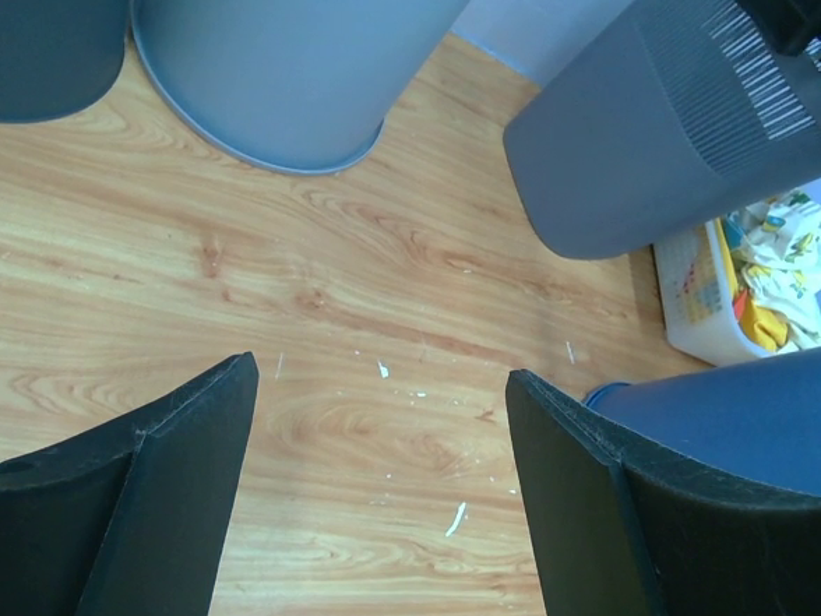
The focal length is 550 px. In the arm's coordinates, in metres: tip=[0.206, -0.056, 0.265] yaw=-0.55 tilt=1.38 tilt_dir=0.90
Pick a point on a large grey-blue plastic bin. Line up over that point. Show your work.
Large grey-blue plastic bin: at (285, 63)
Where the gripper would land: (172, 487)
Offset right in the image ≈ 0.002 m
Offset up in the image ≈ 0.277 m
Image right, in the arm's axes = (cos(yaw), sin(yaw)) = (cos(-0.55), sin(-0.55)) = (0.853, -0.523)
Image up, in the arm's axes = (-sin(yaw), cos(yaw)) = (0.523, 0.853)
Move = offset right * image right + offset up * image up = 0.002 * (0.853, -0.523) + 0.277 * (0.523, 0.853) = (0.147, 0.235) m
Target = tip + move = (0.206, -0.056) + (0.147, 0.235) = (0.353, 0.179) m
Length of the move = sqrt(0.147^2 + 0.235^2) = 0.277 m
Lined up before the move (within 0.02 m)? 0.277 >= 0.02, so no
